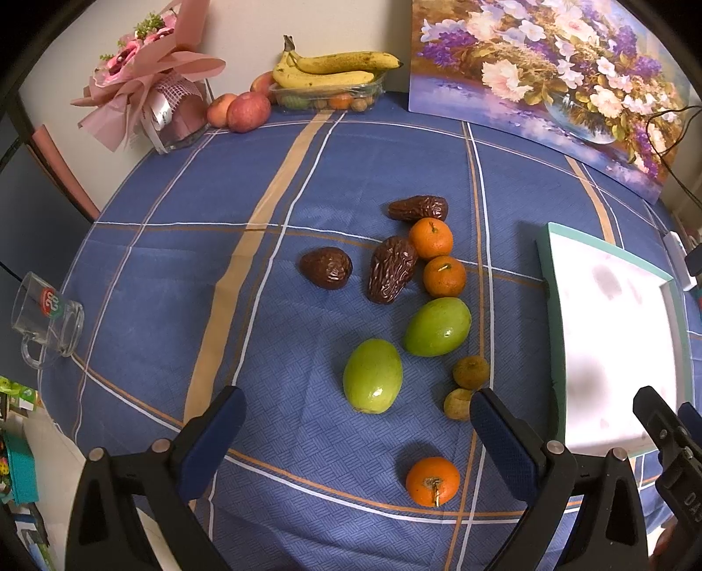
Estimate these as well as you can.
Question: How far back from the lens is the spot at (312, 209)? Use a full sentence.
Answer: The camera's distance to the spot at (312, 209) comes out to 26.4 centimeters.

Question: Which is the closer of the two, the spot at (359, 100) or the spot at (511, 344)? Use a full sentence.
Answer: In the comparison between the spot at (359, 100) and the spot at (511, 344), the closer to the camera is the spot at (511, 344).

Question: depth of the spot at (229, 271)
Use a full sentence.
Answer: The depth of the spot at (229, 271) is 24.0 centimeters.

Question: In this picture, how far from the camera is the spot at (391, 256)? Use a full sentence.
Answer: The estimated depth of the spot at (391, 256) from the camera is 20.6 centimeters.

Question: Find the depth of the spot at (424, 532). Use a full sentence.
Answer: Judging by eye, the spot at (424, 532) is 14.3 centimeters from the camera.

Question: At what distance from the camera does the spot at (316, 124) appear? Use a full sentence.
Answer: In camera coordinates, the spot at (316, 124) has a depth of 34.1 centimeters.

